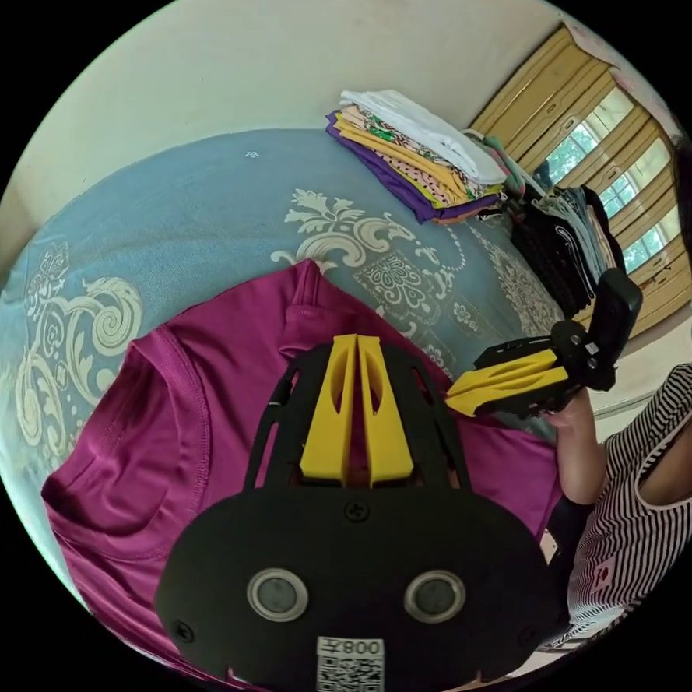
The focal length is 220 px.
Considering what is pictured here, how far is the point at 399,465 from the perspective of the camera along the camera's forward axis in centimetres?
6.2

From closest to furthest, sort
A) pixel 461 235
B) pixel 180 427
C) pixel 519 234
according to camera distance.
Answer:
pixel 180 427, pixel 461 235, pixel 519 234

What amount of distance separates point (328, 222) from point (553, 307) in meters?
0.81

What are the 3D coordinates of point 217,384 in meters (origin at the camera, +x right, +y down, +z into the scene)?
(-0.108, 0.032, 0.165)

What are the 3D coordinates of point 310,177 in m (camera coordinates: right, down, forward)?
(-0.068, -0.304, 0.326)

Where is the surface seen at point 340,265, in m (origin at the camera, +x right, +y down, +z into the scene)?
(-0.008, -0.104, 0.272)

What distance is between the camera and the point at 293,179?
30.9cm

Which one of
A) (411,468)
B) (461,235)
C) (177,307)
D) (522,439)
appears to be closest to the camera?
(411,468)

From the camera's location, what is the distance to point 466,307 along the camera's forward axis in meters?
0.34

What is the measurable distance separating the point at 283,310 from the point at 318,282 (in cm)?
4.9

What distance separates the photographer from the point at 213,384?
0.16 meters

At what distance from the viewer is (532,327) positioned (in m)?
0.42

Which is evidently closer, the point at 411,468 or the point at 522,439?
the point at 411,468

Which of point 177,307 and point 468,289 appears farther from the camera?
point 468,289

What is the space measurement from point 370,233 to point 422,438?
1.079 ft

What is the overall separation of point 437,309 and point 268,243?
251 mm

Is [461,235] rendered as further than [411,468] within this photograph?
Yes

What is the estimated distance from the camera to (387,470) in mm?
61

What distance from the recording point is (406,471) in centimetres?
6.1

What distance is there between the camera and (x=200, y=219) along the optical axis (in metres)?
0.22

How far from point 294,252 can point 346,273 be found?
70mm

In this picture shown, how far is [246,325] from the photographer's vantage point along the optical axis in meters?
0.19

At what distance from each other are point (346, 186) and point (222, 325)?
349 mm
